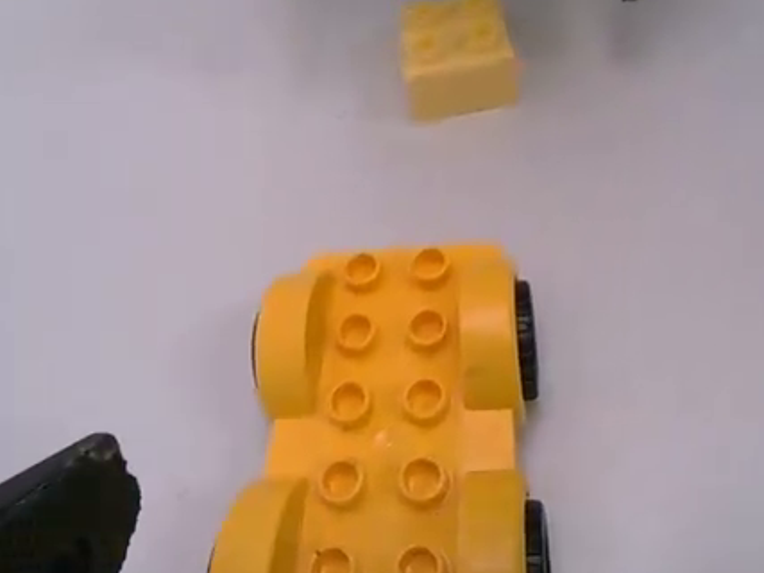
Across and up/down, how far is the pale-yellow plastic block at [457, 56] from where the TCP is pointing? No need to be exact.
0.00 m left and 0.03 m up
